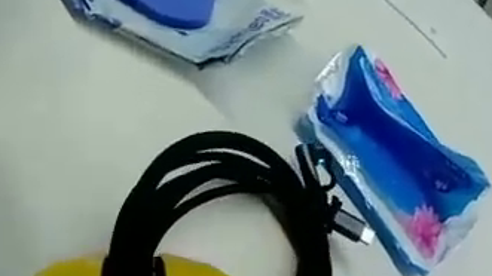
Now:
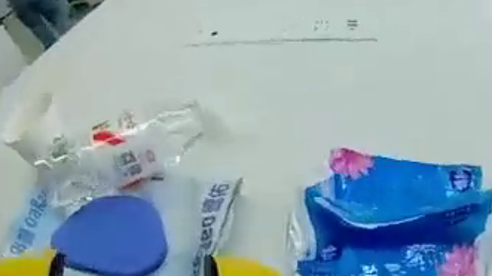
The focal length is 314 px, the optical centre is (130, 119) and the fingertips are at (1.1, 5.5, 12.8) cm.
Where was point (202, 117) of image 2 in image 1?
out of view
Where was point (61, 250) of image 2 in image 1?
out of view
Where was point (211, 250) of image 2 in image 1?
[256, 34]
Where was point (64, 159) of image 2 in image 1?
out of view
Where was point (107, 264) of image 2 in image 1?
[146, 0]
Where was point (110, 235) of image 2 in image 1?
out of view
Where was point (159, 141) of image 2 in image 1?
out of view
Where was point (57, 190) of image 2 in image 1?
out of view
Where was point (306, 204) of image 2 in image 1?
[350, 62]
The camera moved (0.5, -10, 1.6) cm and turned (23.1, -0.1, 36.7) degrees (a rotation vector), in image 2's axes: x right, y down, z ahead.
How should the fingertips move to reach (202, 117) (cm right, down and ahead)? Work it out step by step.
Match in image 1: out of view, so can't triangulate
Depth by eye ≈ 31.2 cm
Right of the camera ≈ 7.3 cm
Down from the camera ≈ -0.1 cm
From the fingertips = (right, down, depth) - fingertips = (7.3, -0.1, 31.2) - (1.1, 5.5, 12.8) = (6.2, -5.6, 18.4) cm
Would the fingertips close on that exact spot? no
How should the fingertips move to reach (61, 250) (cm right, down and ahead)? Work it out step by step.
Match in image 1: out of view, so can't triangulate
Depth by eye ≈ 25.2 cm
Right of the camera ≈ -6.0 cm
Down from the camera ≈ 11.4 cm
From the fingertips = (right, down, depth) - fingertips = (-6.0, 11.4, 25.2) - (1.1, 5.5, 12.8) = (-7.1, 5.9, 12.4) cm
Would the fingertips close on that exact spot? no
